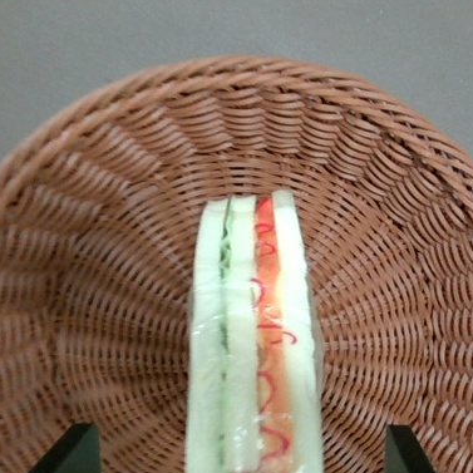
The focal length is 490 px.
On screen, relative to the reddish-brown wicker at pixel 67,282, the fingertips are lower.
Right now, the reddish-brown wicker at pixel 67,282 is 0.157 meters from the gripper tips.
